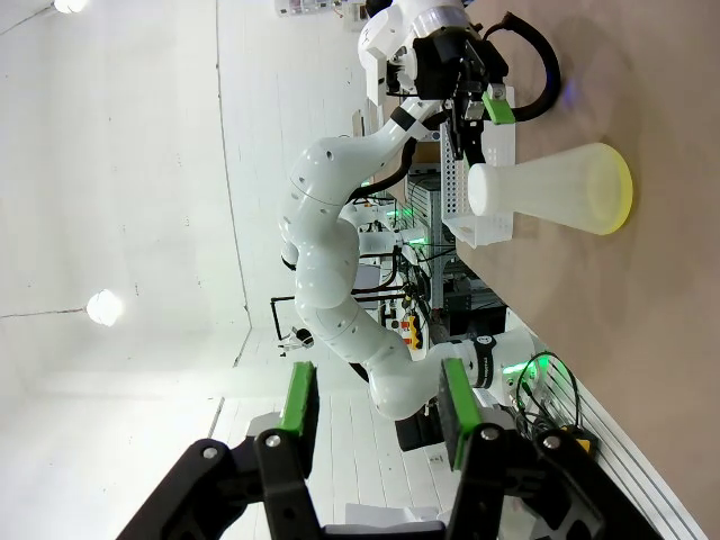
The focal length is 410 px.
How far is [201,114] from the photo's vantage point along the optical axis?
13.182 feet

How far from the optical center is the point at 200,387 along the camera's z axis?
375.2 centimetres

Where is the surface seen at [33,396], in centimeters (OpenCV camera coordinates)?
(-366.0, 135.1, 334.6)

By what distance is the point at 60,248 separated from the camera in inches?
169.76

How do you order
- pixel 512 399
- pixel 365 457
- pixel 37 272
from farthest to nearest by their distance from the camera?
pixel 37 272
pixel 365 457
pixel 512 399

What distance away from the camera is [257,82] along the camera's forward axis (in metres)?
3.958

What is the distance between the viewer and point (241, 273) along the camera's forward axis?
468.0 centimetres

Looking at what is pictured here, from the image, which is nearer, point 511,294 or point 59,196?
point 511,294

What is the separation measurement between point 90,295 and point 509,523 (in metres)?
5.391

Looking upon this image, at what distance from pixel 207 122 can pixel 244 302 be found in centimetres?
215.6

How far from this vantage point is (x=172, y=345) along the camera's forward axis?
14.655 ft

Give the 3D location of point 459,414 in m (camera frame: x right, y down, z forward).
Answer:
(0.029, 0.042, 0.116)

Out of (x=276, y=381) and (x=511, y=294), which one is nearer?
(x=511, y=294)

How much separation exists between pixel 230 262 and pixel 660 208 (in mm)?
4674

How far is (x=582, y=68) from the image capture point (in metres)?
0.404

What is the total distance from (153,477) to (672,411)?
10.849 feet

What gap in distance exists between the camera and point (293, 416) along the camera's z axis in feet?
0.385

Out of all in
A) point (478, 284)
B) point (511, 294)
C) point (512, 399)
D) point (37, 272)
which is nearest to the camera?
point (511, 294)

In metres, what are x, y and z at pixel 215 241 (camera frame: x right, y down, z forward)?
(-1.691, -0.395, 4.519)

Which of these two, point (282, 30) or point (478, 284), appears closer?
point (478, 284)

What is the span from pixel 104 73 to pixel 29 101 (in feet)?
3.716

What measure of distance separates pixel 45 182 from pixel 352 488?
494.3cm

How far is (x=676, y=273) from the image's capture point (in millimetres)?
307
